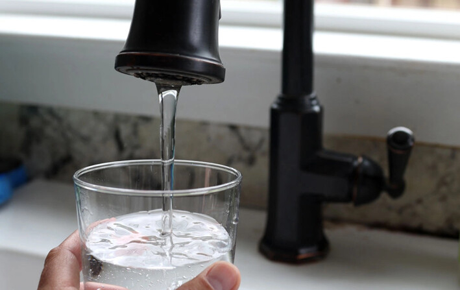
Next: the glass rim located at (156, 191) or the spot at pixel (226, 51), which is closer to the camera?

The glass rim located at (156, 191)

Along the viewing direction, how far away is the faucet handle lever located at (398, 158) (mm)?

650 millimeters

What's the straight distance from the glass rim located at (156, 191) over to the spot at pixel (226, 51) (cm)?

27.8 centimeters

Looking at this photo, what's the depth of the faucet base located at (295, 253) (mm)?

676 millimeters

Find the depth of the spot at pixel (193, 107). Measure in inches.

30.5 inches

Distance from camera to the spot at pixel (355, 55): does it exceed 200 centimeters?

Nope

